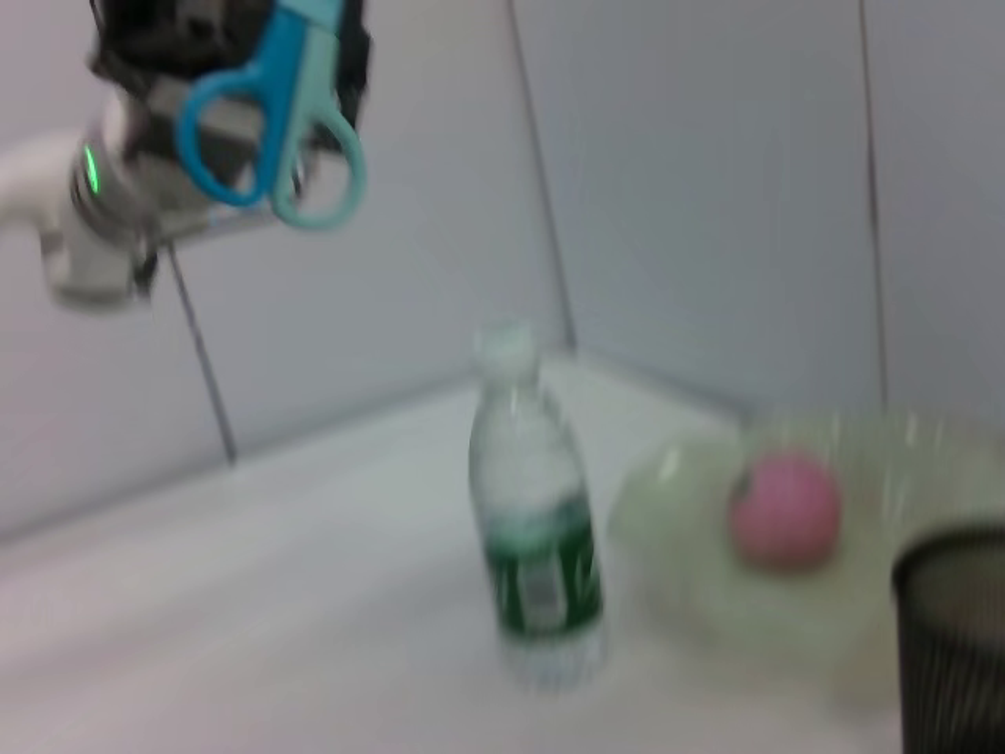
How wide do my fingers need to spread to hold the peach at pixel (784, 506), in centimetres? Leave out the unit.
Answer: 6.0
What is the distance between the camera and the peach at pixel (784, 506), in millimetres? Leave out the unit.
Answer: 534
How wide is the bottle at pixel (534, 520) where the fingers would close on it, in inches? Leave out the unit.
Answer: 2.2
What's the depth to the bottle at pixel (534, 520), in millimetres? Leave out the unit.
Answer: 465
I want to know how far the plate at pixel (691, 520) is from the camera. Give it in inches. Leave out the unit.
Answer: 23.1
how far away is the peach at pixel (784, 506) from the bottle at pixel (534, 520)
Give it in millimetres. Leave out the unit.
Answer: 157
